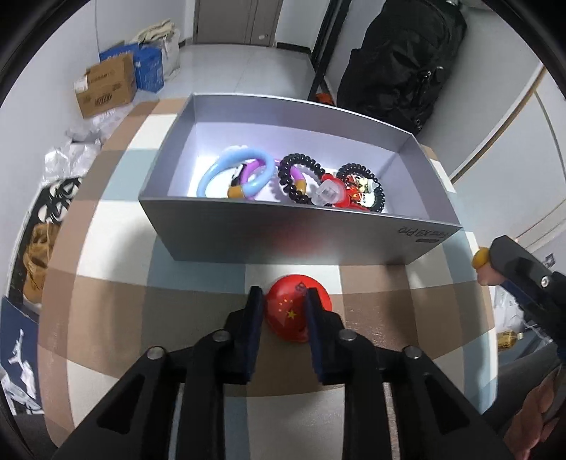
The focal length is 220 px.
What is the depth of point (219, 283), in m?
0.13
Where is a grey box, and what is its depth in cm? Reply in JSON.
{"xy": [217, 229], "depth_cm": 9.7}
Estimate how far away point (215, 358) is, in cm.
6.4
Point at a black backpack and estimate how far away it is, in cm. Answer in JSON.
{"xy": [393, 79], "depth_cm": 29.9}
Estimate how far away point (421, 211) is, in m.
0.15
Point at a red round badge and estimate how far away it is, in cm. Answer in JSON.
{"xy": [286, 318], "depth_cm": 11.0}
